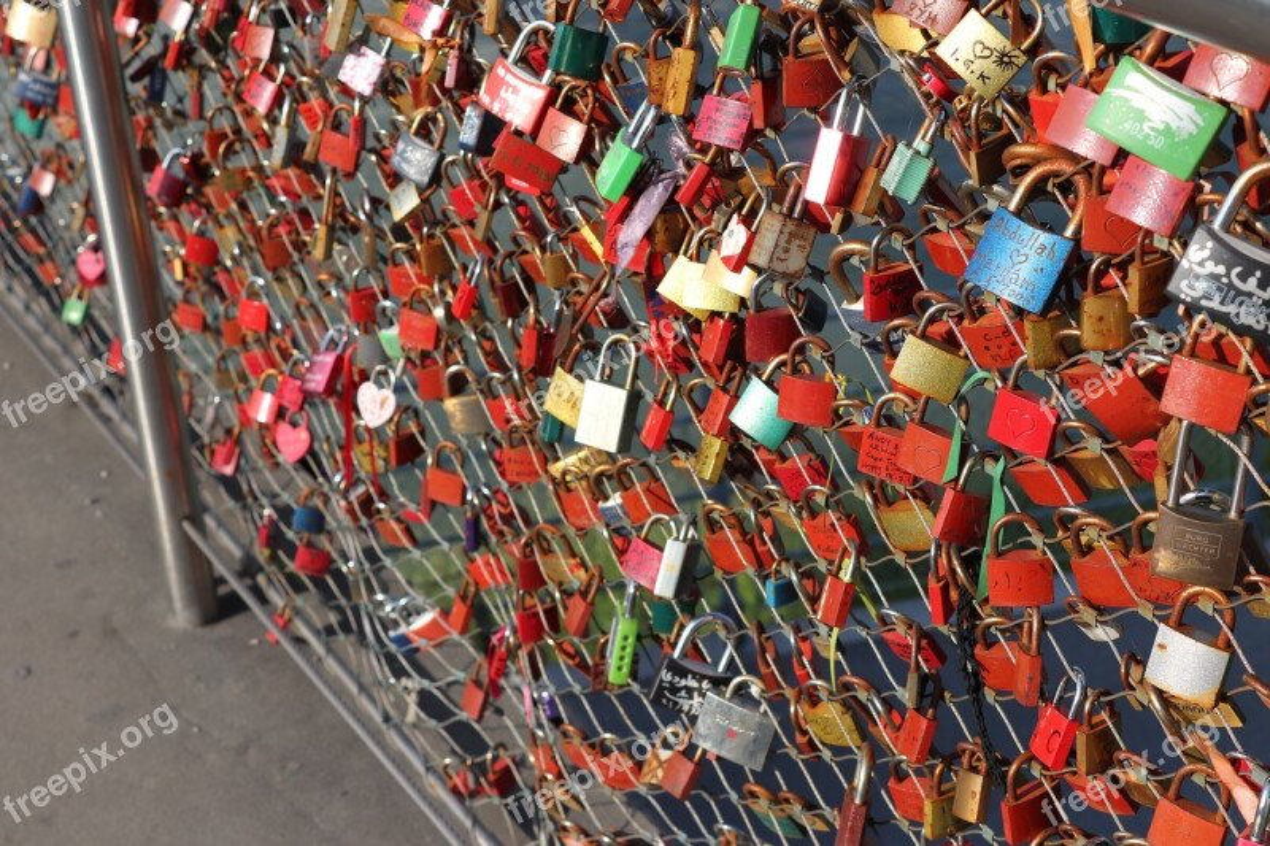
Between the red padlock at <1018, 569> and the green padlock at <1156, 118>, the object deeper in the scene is the red padlock.
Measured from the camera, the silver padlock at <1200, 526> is 109 centimetres away.
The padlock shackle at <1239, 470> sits 108 centimetres from the camera.
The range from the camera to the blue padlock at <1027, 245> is 110 centimetres.
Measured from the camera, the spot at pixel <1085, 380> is 113 centimetres away.
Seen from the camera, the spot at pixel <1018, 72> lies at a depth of 108 centimetres.
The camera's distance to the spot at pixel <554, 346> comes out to 153 centimetres.
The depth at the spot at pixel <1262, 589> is 109 centimetres.
